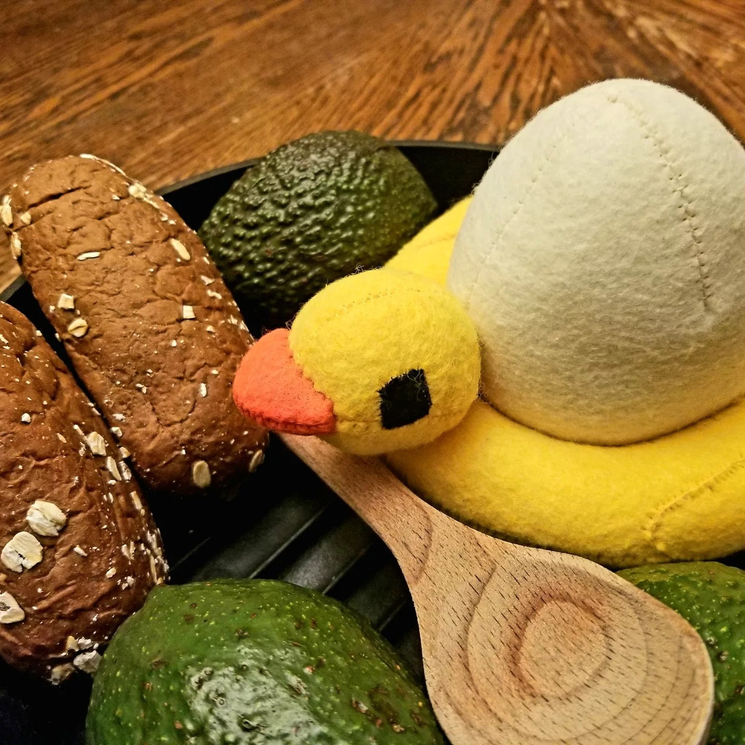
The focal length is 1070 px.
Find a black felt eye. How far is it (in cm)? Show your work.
Location: (404, 399)
Edge pixels: (384, 428), (423, 370)
Size in pixels = √((423 − 384)² + (428 − 370)²) = 70 px
Actual size ≈ 1.8 cm
Distance from the camera = focal length × actual size ÷ size in pixels = 1070 × 1.8 ÷ 70 = 27.5 cm
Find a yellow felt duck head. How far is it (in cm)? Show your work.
Location: (367, 365)
Edge pixels: (235, 392), (477, 343)
Size in pixels = √((477 − 235)² + (392 − 343)²) = 247 px
Actual size ≈ 6.3 cm
Distance from the camera = focal length × actual size ÷ size in pixels = 1070 × 6.3 ÷ 247 = 27.3 cm
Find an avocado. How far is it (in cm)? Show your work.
Location: (313, 220)
Edge pixels: (223, 272), (411, 164)
Size in pixels = √((411 − 223)² + (272 − 164)²) = 217 px
Actual size ≈ 7.4 cm
Distance from the camera = focal length × actual size ÷ size in pixels = 1070 × 7.4 ÷ 217 = 36.5 cm
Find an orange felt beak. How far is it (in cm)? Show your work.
Location: (280, 389)
Edge pixels: (247, 352), (317, 433)
Size in pixels = √((317 − 247)² + (433 − 352)²) = 107 px
Actual size ≈ 2.8 cm
Distance from the camera = focal length × actual size ÷ size in pixels = 1070 × 2.8 ÷ 107 = 28.0 cm
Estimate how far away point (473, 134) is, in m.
0.496
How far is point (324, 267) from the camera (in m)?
0.361
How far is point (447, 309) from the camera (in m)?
0.281
